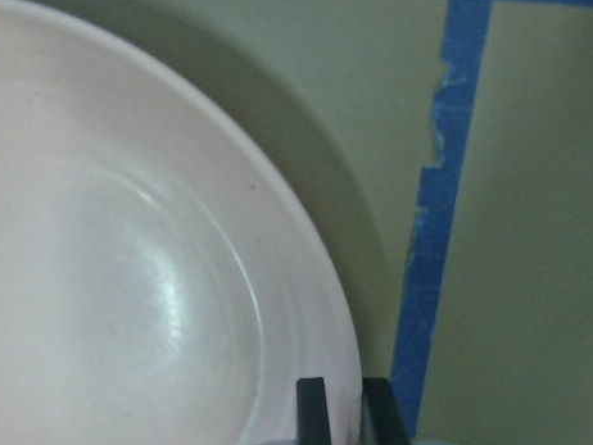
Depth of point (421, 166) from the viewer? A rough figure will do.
6in.
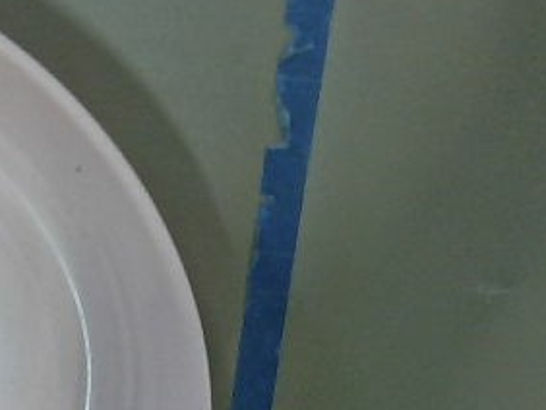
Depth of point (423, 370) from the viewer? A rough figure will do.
9in.
